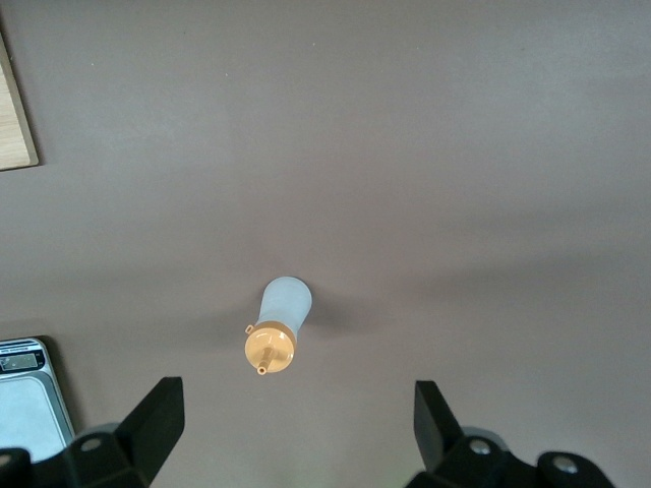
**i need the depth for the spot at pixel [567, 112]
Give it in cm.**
50.5 centimetres, roughly.

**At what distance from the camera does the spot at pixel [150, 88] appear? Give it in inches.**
About 20.2 inches.

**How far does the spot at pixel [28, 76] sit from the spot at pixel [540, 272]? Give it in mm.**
approx 744 millimetres

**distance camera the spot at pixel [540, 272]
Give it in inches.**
21.8 inches.

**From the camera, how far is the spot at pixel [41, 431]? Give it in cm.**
Roughly 59.6 centimetres from the viewpoint.

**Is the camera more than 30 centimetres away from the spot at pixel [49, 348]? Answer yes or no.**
Yes.

